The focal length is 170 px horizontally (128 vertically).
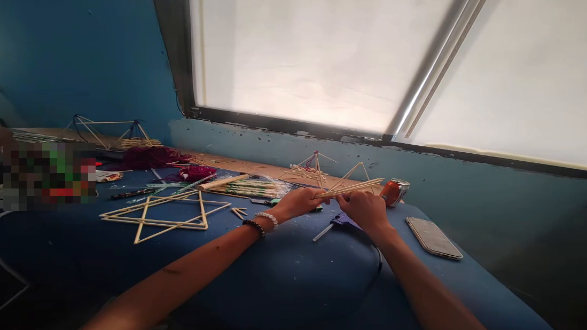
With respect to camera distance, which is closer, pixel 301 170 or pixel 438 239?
pixel 438 239

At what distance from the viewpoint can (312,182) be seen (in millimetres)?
680

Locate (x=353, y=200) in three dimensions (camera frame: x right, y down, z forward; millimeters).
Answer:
(122, 97, 337)

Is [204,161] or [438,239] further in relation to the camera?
[204,161]

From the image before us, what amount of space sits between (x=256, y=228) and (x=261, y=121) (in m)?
0.68

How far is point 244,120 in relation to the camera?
0.83m

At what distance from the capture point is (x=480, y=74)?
2.018ft

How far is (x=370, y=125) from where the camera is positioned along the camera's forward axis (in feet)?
2.43

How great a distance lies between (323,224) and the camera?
1.290ft

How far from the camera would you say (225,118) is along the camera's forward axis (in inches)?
33.20

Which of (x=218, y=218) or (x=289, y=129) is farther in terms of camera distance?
(x=289, y=129)

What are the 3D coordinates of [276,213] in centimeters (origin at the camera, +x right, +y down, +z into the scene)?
(-3.2, 12.5, 31.9)

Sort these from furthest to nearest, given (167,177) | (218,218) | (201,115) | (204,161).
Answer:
(201,115) → (204,161) → (167,177) → (218,218)

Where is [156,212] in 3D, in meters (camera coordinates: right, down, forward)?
(-0.304, 0.141, 0.370)

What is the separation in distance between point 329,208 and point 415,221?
240mm

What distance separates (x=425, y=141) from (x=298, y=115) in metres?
0.57

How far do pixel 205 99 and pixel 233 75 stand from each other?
19.7 centimetres

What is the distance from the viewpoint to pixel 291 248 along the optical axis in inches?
12.06

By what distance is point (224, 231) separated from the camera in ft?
1.10

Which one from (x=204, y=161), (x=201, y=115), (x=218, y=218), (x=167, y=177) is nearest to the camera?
(x=218, y=218)

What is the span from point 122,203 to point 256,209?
304mm

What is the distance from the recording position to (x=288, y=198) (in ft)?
1.15

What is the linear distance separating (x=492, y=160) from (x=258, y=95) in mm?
1077
